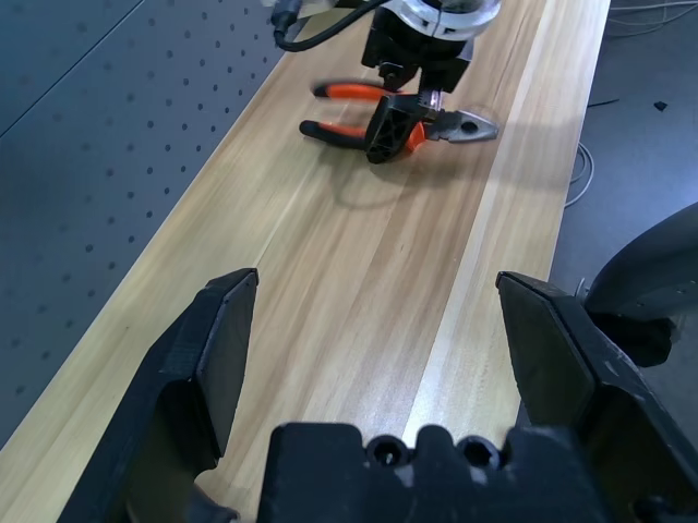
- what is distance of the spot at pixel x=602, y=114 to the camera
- 107.7 cm.
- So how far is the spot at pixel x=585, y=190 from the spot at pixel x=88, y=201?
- 100.0 cm.
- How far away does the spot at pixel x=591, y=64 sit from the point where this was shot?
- 34.8 cm.
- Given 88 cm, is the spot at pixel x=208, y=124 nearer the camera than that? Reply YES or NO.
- YES.
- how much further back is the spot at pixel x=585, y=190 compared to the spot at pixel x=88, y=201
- 68.9 cm.
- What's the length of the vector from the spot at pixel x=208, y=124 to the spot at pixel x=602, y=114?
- 106.9 cm.
